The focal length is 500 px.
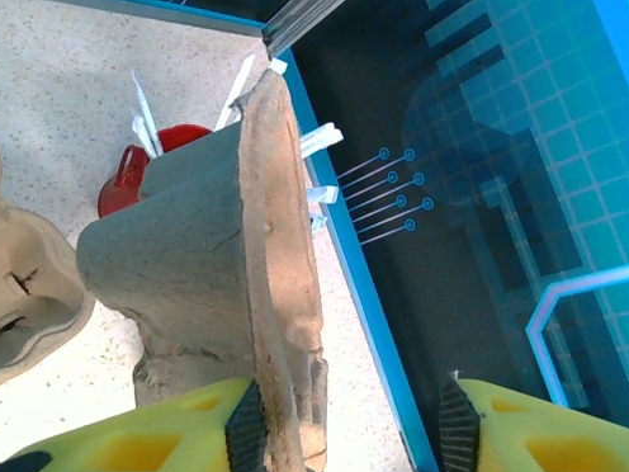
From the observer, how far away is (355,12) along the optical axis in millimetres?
704

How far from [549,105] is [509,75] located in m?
0.06

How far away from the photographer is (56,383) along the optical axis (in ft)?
1.42

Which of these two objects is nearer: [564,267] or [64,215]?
[64,215]

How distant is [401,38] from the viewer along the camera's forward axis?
2.174ft

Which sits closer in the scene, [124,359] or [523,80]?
[124,359]

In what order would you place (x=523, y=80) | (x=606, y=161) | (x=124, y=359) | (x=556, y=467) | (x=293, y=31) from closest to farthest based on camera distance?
(x=556, y=467) → (x=124, y=359) → (x=606, y=161) → (x=523, y=80) → (x=293, y=31)

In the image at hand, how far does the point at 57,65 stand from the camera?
1.697 ft

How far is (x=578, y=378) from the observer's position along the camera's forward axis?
57.5 centimetres

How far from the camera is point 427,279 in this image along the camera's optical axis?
2.286 feet

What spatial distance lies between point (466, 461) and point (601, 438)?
21 millimetres

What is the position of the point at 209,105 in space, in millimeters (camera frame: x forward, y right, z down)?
(637, -133, -167)

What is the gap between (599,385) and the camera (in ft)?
1.84

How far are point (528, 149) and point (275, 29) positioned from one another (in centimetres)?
43.3

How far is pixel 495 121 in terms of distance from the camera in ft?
1.95

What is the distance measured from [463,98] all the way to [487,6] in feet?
0.36

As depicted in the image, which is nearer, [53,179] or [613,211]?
[53,179]

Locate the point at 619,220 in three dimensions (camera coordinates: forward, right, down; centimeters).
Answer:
(51.7, 33.5, -1.7)

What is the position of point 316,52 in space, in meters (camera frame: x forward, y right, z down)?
(0.766, 0.004, -0.288)

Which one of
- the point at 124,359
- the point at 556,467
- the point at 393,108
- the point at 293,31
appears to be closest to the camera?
the point at 556,467

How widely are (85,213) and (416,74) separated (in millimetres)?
442

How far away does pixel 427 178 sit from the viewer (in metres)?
0.67

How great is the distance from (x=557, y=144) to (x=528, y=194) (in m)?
0.07
